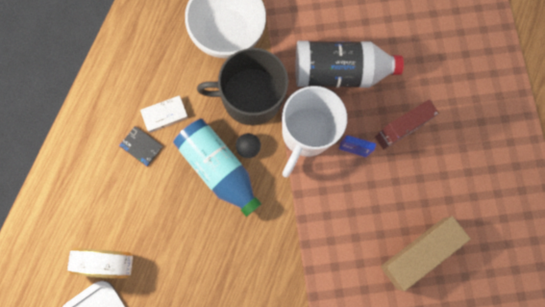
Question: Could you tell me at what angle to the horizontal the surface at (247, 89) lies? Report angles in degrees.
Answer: 0 degrees

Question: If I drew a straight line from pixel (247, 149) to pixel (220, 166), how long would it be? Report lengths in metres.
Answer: 0.052 meters

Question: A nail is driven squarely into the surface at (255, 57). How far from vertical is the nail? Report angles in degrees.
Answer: 88 degrees

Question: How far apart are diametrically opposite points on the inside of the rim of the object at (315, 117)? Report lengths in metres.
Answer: 0.083 meters

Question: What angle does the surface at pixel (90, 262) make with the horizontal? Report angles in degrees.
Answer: 5 degrees

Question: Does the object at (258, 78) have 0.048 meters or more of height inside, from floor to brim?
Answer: yes

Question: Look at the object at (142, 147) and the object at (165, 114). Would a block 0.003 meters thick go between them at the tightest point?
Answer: yes

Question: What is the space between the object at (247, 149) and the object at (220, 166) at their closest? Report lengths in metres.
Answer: 0.009 meters

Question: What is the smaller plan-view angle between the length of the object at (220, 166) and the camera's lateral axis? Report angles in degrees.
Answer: 50 degrees

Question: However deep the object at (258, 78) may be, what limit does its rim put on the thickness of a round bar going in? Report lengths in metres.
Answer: 0.093 meters

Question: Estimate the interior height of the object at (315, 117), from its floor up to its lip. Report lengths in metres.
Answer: 0.094 meters

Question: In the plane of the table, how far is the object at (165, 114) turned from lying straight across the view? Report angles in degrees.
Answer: 22 degrees

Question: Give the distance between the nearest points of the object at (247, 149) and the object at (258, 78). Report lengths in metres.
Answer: 0.014 meters

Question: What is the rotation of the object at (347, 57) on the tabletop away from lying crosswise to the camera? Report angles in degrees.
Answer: 0 degrees

